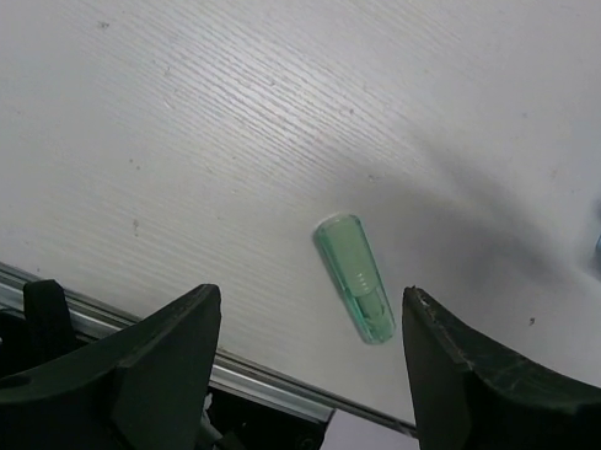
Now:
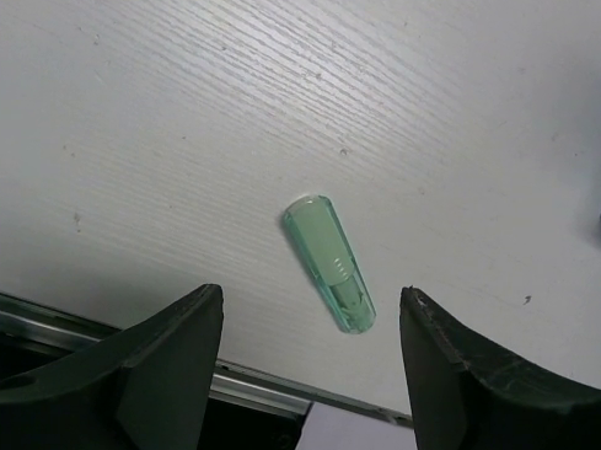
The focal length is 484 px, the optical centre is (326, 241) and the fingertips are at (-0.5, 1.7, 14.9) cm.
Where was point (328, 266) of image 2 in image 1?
[354, 279]
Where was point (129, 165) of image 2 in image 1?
[185, 179]
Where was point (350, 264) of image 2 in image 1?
[375, 279]
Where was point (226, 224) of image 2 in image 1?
[266, 236]
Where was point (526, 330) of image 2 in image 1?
[531, 349]
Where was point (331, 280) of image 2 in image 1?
[356, 292]
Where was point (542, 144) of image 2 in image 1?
[543, 180]
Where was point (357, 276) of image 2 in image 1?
[380, 289]
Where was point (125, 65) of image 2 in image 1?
[189, 94]
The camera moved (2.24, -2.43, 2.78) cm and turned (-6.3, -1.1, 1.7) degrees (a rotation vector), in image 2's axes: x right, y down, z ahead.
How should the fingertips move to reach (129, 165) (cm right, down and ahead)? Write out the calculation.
In image 1: (185, 179)
Lens distortion: small
With the camera's turn undone = (185, 179) rotated by (6.3, 1.1, -1.7) degrees = (190, 129)
Shift in x = 190 − 129 = 61 px
Pixels from centre = 190 − 326 = -136 px
Depth = (focal length × move right − pixels from centre × move ahead) / shift = (484 × 2.24 − (-136) × 2.78) / 61 = (1084.16 − (-378.08)) / 61 = 1462.24 / 61 = 24.0 cm
Right of the camera = (x − centre x) × depth / focal length = (129 − 326) × 24.0 / 484 = -9.8 cm
Down from the camera = (y − centre y) × depth / focal length = (165 − 241) × 24.0 / 484 = -3.8 cm
From the fingertips = (right, down, depth) − fingertips = (-9.8, -3.8, 24.0) − (-0.5, 1.7, 14.9) = (-9.3, -5.5, 9.1) cm
Would closing now pinch that exact spot? no
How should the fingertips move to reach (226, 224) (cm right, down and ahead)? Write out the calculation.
In image 1: (266, 236)
Lens distortion: small
With the camera's turn undone = (266, 236) rotated by (6.3, 1.1, -1.7) degrees = (274, 184)
Shift in x = 274 − 226 = 48 px
Pixels from centre = 274 − 326 = -52 px
Depth = (focal length × move right − pixels from centre × move ahead) / shift = (484 × 2.24 − (-52) × 2.78) / 48 = (1084.16 − (-144.56)) / 48 = 1228.72 / 48 = 25.6 cm
Right of the camera = (x − centre x) × depth / focal length = (226 − 326) × 25.6 / 484 = -5.3 cm
Down from the camera = (y − centre y) × depth / focal length = (224 − 241) × 25.6 / 484 = -0.9 cm
From the fingertips = (right, down, depth) − fingertips = (-5.3, -0.9, 25.6) − (-0.5, 1.7, 14.9) = (-4.8, -2.6, 10.7) cm
Would closing now pinch that exact spot? no
